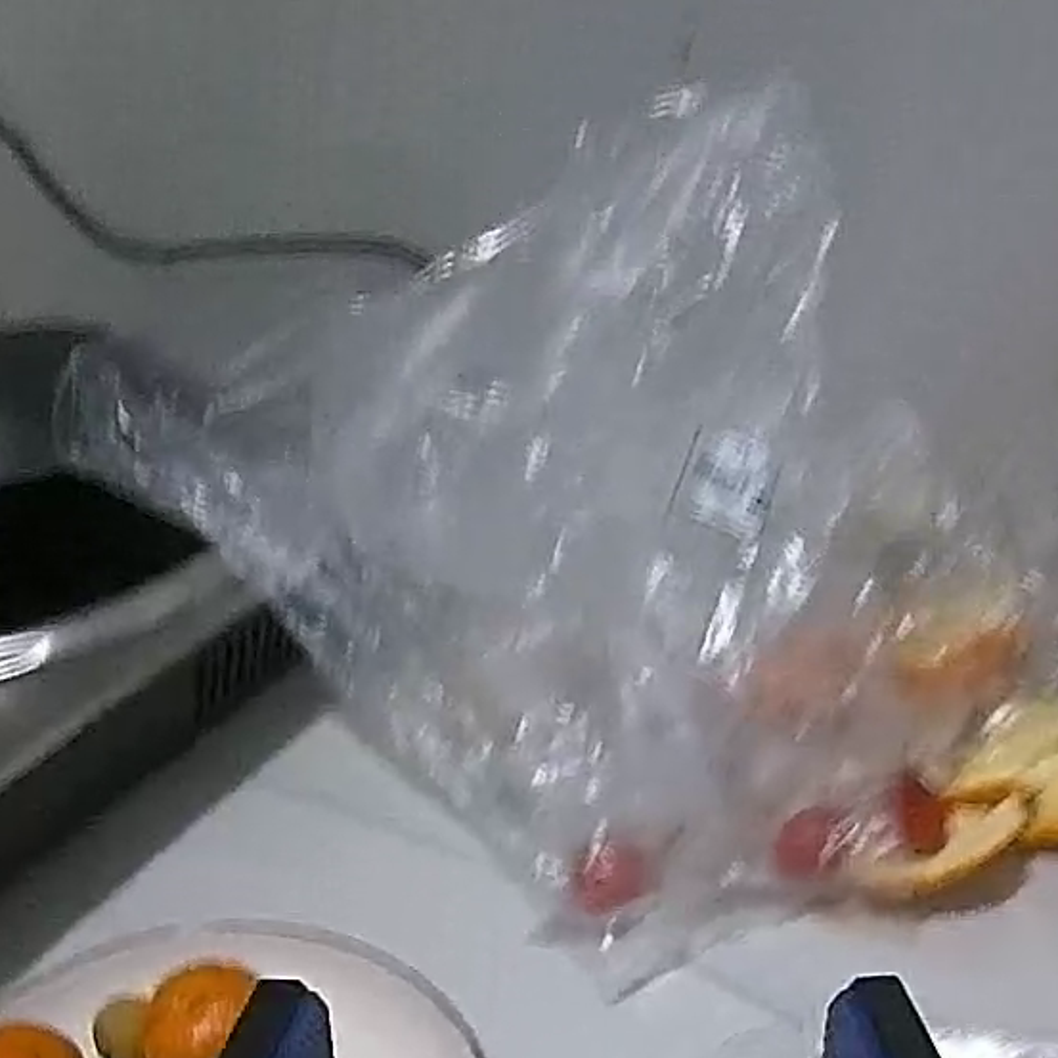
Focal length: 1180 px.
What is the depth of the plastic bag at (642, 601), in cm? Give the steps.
Actual size ≈ 24.9 cm
Edges: (432, 271), (826, 889)
Apparent size = √((826 - 432)² + (889 - 271)²) = 733 px
Depth = focal length · actual size / apparent size = 1180 · 24.9 / 733 = 40.1 cm
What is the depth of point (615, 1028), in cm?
37.5
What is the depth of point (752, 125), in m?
0.364
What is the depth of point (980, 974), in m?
0.385
